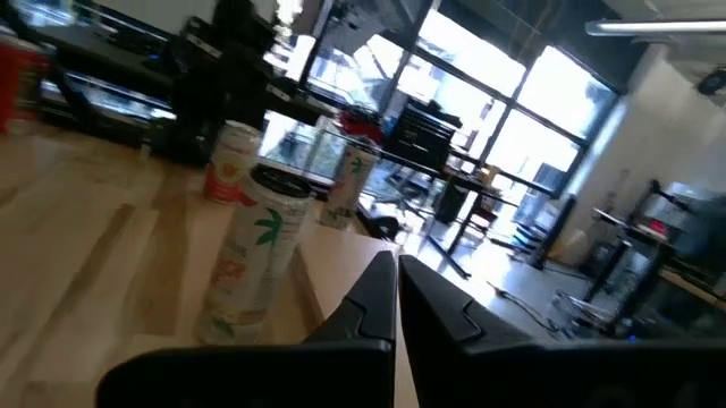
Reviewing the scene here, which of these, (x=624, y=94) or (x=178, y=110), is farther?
(x=624, y=94)

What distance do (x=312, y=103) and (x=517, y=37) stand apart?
4209 mm

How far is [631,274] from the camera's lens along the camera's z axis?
11.704 feet

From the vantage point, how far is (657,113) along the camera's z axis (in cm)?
459.1

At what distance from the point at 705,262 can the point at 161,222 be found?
3467mm

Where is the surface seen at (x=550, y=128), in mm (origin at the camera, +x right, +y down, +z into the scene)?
(2315, -979, 4690)

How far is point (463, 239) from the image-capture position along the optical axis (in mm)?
4336

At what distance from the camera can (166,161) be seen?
0.647 metres

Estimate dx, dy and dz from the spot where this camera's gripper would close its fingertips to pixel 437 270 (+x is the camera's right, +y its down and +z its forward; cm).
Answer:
(58.7, 56.1, 315.7)

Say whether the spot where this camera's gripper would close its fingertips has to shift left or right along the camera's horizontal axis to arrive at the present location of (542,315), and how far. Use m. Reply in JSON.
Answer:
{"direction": "right", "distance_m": 1.505}

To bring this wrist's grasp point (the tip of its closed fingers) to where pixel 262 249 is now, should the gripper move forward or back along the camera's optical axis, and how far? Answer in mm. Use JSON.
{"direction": "forward", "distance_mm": 172}

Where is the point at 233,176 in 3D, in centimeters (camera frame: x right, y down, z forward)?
(-21.1, -4.4, 56.7)

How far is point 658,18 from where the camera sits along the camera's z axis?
3.664 meters

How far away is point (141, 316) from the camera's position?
12.34 inches

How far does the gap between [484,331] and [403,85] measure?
4.272m

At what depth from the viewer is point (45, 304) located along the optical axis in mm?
286

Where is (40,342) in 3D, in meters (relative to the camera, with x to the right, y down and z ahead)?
(-0.232, 0.097, 0.256)

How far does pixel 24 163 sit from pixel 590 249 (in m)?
5.976

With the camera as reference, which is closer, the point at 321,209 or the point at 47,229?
the point at 47,229

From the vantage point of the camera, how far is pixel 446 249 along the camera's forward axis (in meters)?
3.800

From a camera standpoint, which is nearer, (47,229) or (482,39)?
(47,229)

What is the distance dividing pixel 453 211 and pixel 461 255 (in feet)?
1.709

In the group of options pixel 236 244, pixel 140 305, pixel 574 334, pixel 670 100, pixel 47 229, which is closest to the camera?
pixel 236 244

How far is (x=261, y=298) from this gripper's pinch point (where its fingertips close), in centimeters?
22.4

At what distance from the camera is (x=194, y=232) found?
0.473 metres

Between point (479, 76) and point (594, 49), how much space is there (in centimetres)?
142.0

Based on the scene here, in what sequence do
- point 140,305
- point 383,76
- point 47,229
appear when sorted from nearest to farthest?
point 140,305, point 47,229, point 383,76
